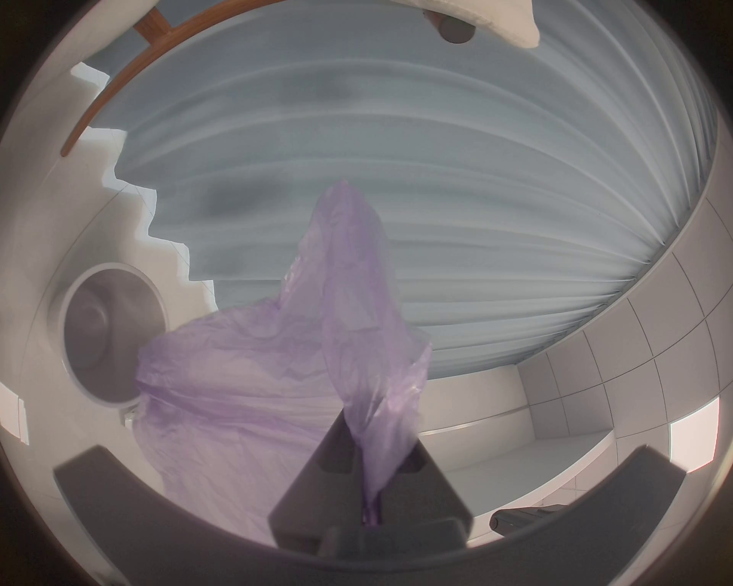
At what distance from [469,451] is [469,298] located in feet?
7.020

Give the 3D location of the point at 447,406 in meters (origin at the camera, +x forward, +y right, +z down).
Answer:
(1.991, 0.935, 1.297)

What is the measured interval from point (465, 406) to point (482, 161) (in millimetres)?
2466

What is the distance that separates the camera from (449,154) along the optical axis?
35.4cm

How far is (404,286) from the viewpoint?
2.336ft

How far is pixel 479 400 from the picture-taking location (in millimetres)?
2011

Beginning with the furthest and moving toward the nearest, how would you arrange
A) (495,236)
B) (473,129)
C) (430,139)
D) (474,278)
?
(474,278), (495,236), (430,139), (473,129)

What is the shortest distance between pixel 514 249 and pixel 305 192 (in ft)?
2.250

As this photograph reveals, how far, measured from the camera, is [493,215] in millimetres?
441

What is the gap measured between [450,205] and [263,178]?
44.6 centimetres

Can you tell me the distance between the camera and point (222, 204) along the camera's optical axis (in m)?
0.380

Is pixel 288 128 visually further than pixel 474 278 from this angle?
No

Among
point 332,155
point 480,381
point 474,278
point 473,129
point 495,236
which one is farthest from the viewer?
point 480,381

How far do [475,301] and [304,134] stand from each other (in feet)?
2.829

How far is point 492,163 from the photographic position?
0.356 metres

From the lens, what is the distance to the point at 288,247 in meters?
0.569

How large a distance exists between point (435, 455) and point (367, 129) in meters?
2.625

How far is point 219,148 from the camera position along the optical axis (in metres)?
0.279

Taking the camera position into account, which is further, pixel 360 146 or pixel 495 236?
pixel 495 236

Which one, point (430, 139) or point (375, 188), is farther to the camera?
point (375, 188)

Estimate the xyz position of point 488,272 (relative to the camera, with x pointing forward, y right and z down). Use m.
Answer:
(0.641, 0.441, -0.080)

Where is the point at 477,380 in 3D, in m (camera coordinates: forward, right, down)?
(2.129, 1.378, 1.072)

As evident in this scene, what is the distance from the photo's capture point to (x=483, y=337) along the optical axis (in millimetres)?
1194
